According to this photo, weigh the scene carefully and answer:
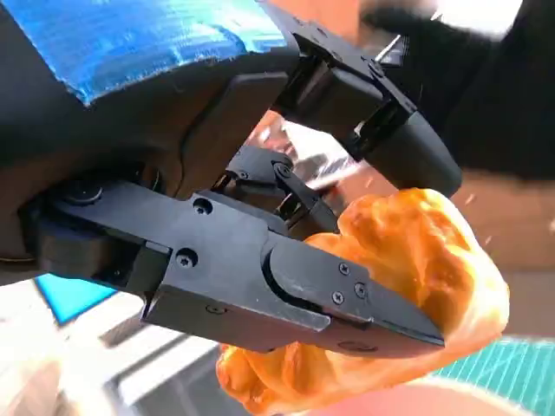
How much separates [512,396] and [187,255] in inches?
13.61

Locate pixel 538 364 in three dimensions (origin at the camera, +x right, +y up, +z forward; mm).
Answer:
(240, -141, 309)

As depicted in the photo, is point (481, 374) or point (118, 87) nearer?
point (118, 87)

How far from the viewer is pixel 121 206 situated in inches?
2.49

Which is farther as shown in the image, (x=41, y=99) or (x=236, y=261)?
(x=236, y=261)

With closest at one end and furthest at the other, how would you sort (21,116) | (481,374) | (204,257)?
(21,116), (204,257), (481,374)

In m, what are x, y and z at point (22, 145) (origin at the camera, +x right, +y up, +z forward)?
(-0.038, 0.010, 0.050)

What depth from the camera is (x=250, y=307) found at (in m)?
0.070

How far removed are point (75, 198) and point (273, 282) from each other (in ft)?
0.138

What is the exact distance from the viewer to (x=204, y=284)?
66 millimetres

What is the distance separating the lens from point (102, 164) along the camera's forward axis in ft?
0.199

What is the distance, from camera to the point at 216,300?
0.067m

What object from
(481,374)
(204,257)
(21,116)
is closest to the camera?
(21,116)

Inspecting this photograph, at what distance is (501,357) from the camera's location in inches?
13.20

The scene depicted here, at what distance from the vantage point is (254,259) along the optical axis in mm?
75

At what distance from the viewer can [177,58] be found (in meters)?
0.055

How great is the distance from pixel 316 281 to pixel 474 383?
1.094 ft

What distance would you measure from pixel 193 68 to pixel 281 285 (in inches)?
1.81

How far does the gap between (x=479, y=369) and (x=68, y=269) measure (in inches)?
15.32

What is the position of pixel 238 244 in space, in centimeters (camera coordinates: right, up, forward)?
(-0.8, -0.8, 7.5)

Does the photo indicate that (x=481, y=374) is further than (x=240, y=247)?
Yes

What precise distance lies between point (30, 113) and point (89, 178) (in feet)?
0.050

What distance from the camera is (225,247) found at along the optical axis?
7.3 cm
